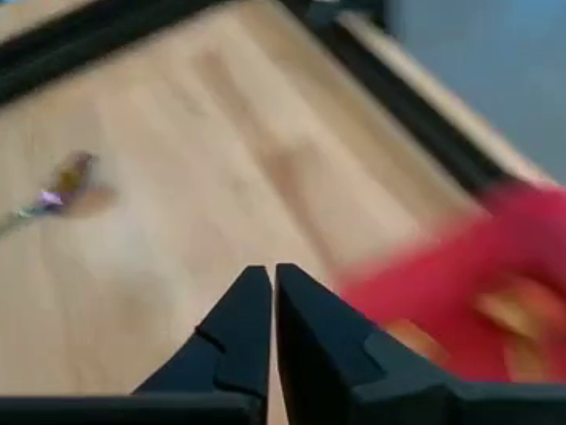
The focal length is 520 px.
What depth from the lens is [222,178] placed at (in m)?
0.351

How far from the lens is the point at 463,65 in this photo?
158.2cm

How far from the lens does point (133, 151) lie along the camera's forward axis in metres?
0.377

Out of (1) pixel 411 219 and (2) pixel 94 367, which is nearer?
(2) pixel 94 367

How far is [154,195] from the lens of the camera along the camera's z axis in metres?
0.351

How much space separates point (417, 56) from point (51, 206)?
1.475 m

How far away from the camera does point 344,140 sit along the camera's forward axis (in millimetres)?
355

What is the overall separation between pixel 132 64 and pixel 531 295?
1.144ft

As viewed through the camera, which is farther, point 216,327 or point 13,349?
point 13,349

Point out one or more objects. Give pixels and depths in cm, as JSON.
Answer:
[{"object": "pink bin", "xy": [563, 256], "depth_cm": 25.5}, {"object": "blue-handled iridescent spoon", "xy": [7, 222], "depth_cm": 35.5}]

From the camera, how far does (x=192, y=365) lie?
0.063m

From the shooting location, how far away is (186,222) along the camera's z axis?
0.334m

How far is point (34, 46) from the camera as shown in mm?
449

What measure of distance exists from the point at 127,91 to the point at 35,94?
0.298 feet

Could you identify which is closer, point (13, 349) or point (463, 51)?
point (13, 349)

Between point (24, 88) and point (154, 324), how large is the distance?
0.887 ft

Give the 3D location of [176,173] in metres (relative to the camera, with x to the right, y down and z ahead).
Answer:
(-0.076, -0.028, 0.359)

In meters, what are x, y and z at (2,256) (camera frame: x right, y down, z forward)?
(-0.196, 0.031, 0.339)
